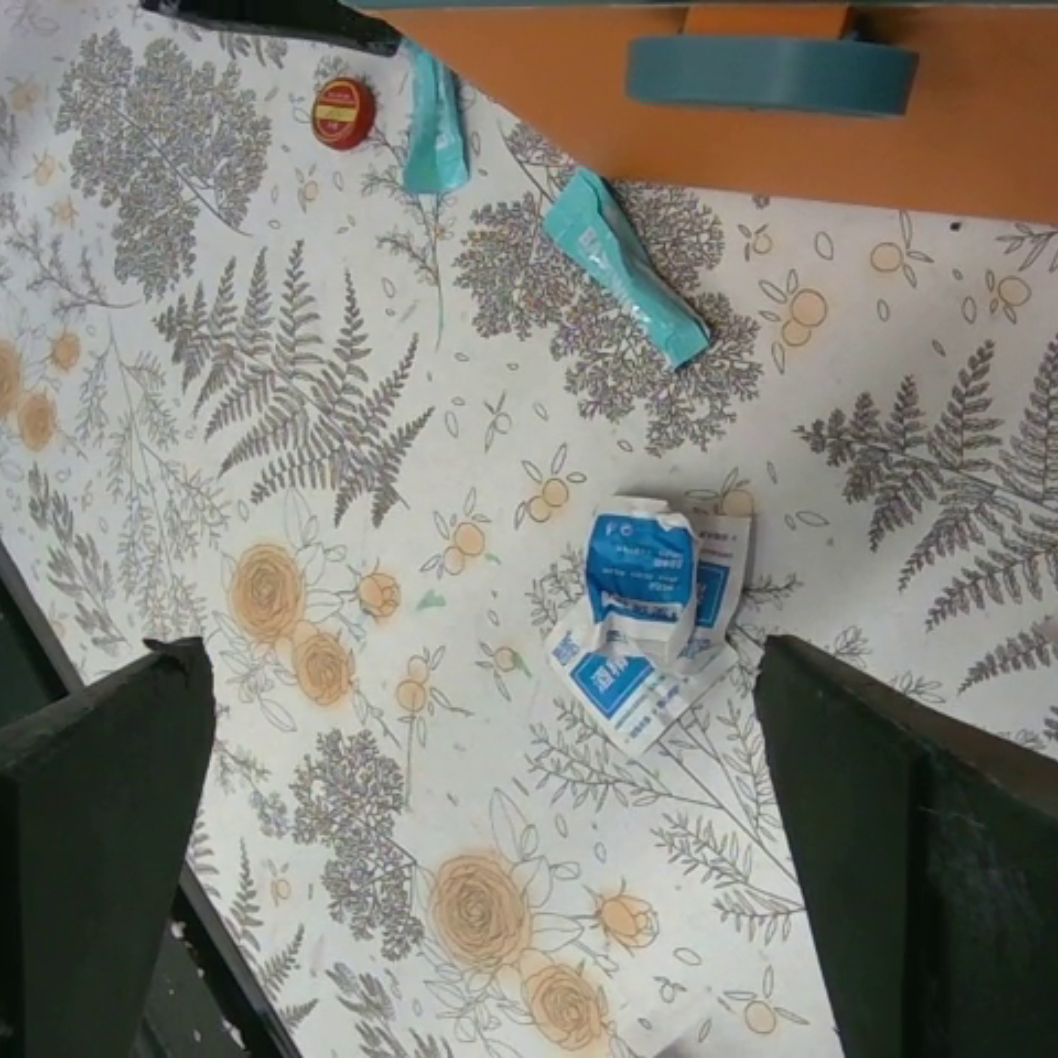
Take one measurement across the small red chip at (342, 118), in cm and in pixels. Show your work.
True size: about 2.7 cm
Edges: (342, 78), (342, 148)
Size in the image = 148 - 78 = 70 px
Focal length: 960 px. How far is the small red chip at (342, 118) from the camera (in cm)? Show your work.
Depth = focal length * true size / size in the image = 960 * 2.7 / 70 = 37.0 cm
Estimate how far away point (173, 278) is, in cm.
41.6
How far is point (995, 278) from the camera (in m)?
0.249
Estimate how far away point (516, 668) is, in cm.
32.2
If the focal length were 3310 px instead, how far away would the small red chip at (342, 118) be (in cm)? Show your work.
Depth = focal length * true size / size in the image = 3310 * 2.7 / 70 = 127.7 cm
